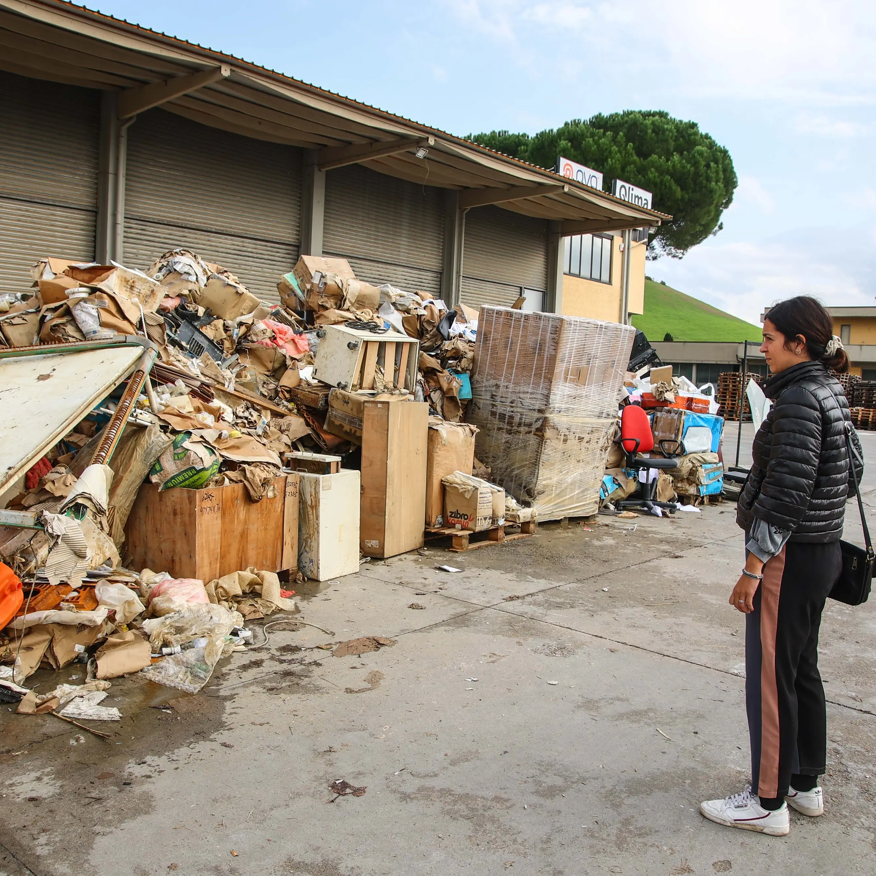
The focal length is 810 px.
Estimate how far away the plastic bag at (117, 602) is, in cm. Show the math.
Opposite edges: (99, 581), (135, 617)
Real span ≈ 26.2 cm
Apparent span = √((135 - 99)² + (617 - 581)²) = 51 px
Distance = focal length × real span / apparent span = 810 × 26.2 / 51 = 416.1 cm
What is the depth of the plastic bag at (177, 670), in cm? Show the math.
Opposite edges: (139, 673), (207, 651)
Real span ≈ 33.5 cm
Apparent span = √((207 - 139)² + (673 - 651)²) = 71 px
Distance = focal length × real span / apparent span = 810 × 33.5 / 71 = 382.2 cm
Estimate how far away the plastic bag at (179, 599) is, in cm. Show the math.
Opposite edges: (148, 611), (208, 595)
Real span ≈ 33.8 cm
Apparent span = √((208 - 148)² + (611 - 595)²) = 62 px
Distance = focal length × real span / apparent span = 810 × 33.8 / 62 = 441.6 cm
